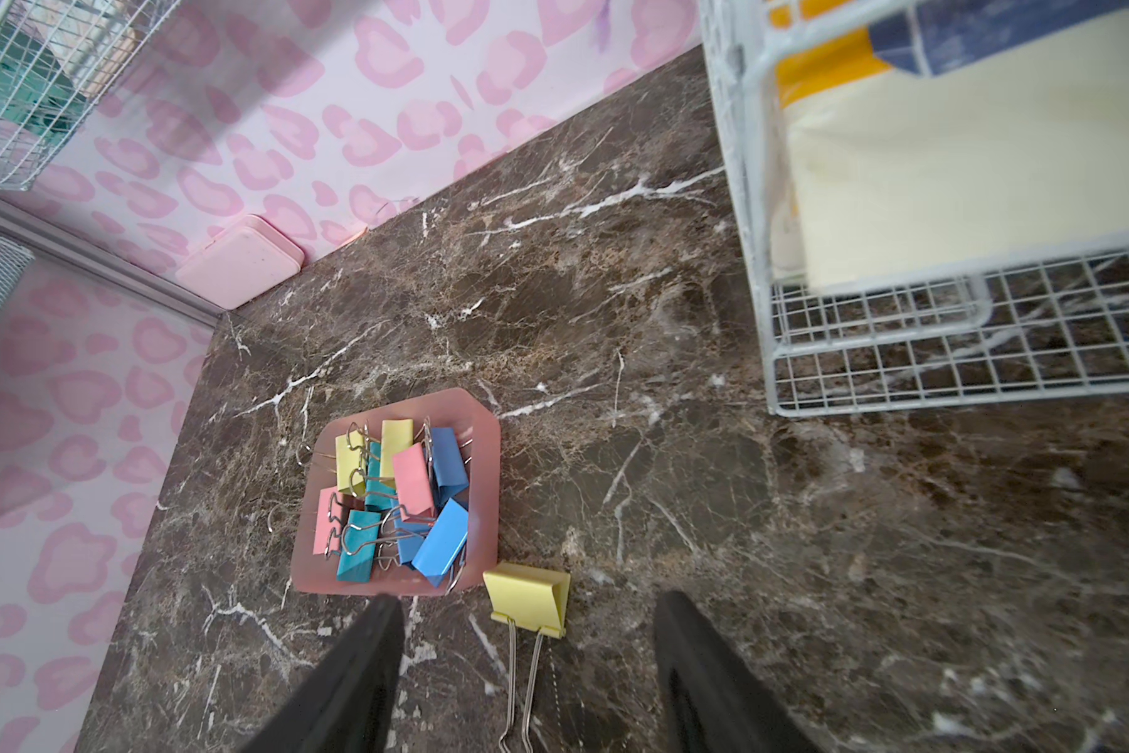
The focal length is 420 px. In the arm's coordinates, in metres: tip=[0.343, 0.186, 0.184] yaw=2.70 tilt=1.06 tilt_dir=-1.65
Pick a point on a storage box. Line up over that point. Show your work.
Storage box: at (484, 456)
Going straight down, the gripper lands at: (693, 621)
Offset right in the image: about -0.121 m
Offset up in the image: about 0.095 m
Image right, in the arm's axes = (cos(yaw), sin(yaw)) = (cos(2.70), sin(2.70)) = (-0.904, 0.427)
Image up, in the arm's axes = (-sin(yaw), cos(yaw)) = (-0.427, -0.904)
Move = offset right * image right + offset up * image up = -0.121 * (-0.904, 0.427) + 0.095 * (-0.427, -0.904) = (0.069, -0.138) m
Target = tip + move = (0.343, 0.186) + (0.069, -0.138) = (0.412, 0.048) m
Distance to move = sqrt(0.069^2 + (-0.138)^2) = 0.154 m
Already lined up (within 0.02 m)? 0.154 >= 0.02, so no
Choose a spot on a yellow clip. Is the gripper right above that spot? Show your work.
Yellow clip: at (525, 605)
Going straight down, the gripper lands at: (693, 621)
Offset right in the image: about -0.095 m
Offset up in the image: about 0.006 m
Image right, in the arm's axes = (cos(yaw), sin(yaw)) = (cos(2.70), sin(2.70)) = (-0.904, 0.427)
Image up, in the arm's axes = (-sin(yaw), cos(yaw)) = (-0.427, -0.904)
Move = offset right * image right + offset up * image up = -0.095 * (-0.904, 0.427) + 0.006 * (-0.427, -0.904) = (0.083, -0.046) m
Target = tip + move = (0.343, 0.186) + (0.083, -0.046) = (0.426, 0.140) m
Distance to move = sqrt(0.083^2 + (-0.046)^2) = 0.095 m
Lined up (within 0.02 m)? 0.095 >= 0.02, so no
